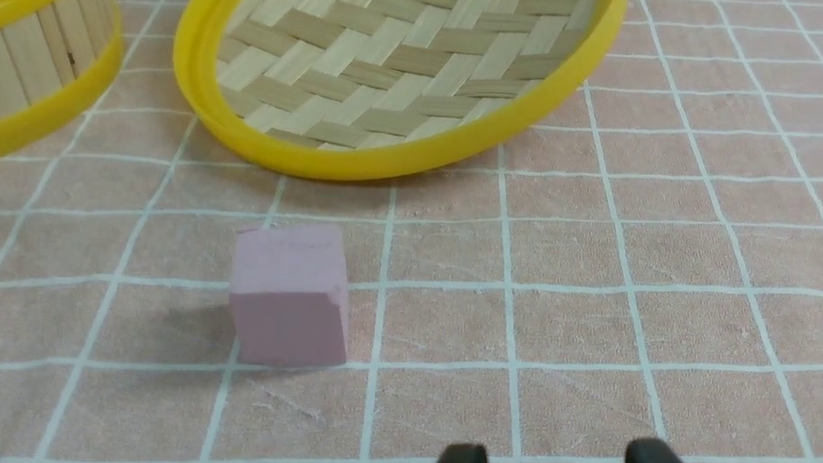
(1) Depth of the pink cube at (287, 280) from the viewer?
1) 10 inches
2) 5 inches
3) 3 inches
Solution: 1) 10 inches
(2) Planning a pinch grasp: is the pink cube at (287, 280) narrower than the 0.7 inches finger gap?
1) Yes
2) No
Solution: 2) No
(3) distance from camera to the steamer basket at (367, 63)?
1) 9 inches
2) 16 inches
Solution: 2) 16 inches
